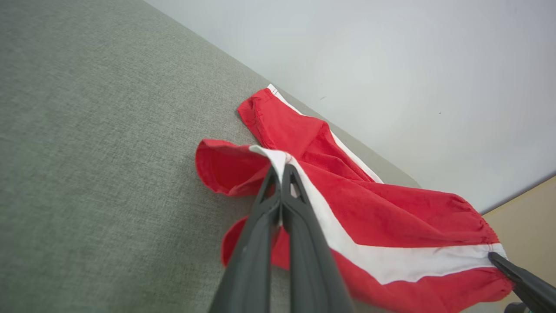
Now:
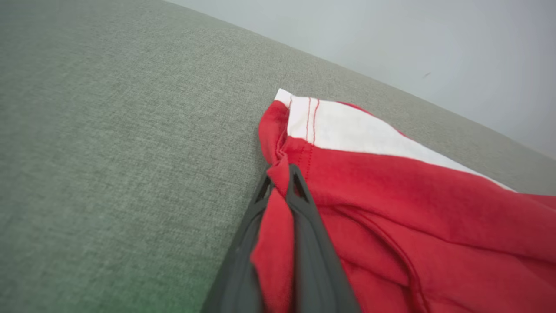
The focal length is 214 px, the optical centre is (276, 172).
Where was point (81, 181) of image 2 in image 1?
[92, 88]
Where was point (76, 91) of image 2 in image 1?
[75, 37]
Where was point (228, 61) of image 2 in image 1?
[179, 49]
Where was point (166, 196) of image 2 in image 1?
[146, 109]
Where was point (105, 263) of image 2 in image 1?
[114, 128]
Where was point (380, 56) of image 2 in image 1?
[287, 79]
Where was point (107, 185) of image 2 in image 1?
[110, 94]
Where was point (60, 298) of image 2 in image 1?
[89, 137]
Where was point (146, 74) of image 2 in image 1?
[123, 41]
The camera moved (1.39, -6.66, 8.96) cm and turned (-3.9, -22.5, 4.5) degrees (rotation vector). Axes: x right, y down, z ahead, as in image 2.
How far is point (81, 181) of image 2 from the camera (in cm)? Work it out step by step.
Same point in image 1: (92, 88)
Lens distortion: too large to triangulate
Estimated depth: about 8.9 cm
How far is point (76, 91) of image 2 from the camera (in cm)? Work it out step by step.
Same point in image 1: (75, 37)
Lens distortion: too large to triangulate
Estimated depth: about 11.4 cm
